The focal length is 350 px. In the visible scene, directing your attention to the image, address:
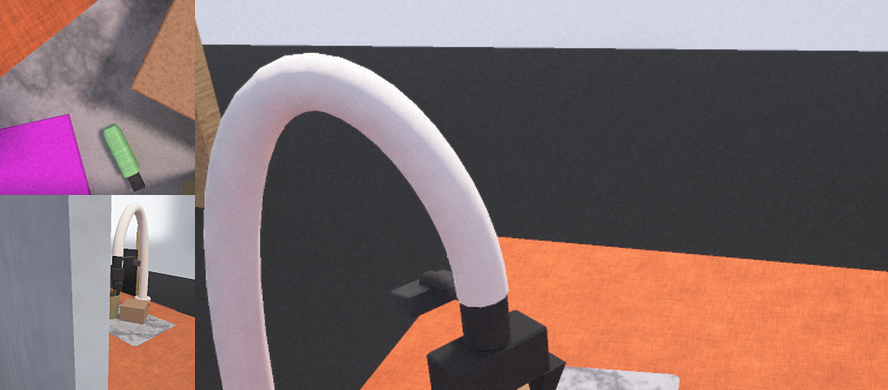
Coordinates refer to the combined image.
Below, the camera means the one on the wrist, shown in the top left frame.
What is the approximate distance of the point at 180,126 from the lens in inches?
9.04

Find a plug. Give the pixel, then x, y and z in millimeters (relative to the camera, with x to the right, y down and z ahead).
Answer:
(124,156), at (17, 38, 225)

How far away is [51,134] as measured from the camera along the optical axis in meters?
0.236

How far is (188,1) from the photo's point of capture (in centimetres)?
15.2

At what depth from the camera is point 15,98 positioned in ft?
0.795

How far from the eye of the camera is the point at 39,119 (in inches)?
9.54

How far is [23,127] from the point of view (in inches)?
9.36

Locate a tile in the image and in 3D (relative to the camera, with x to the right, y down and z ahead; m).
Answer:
[15,193], at (-0.056, 0.066, 0.246)
